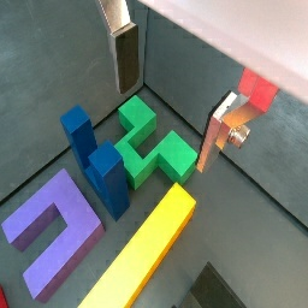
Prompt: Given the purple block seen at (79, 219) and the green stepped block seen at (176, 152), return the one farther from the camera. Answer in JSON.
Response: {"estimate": "green stepped block"}

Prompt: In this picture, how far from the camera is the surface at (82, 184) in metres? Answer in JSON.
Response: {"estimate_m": 0.32}

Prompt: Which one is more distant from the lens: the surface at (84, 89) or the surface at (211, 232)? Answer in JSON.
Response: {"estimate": "surface at (84, 89)"}

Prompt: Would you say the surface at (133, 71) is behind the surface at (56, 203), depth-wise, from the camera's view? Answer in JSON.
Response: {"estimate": false}

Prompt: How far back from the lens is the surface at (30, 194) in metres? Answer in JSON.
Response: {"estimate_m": 0.31}

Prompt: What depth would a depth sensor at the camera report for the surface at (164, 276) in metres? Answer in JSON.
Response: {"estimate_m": 0.26}

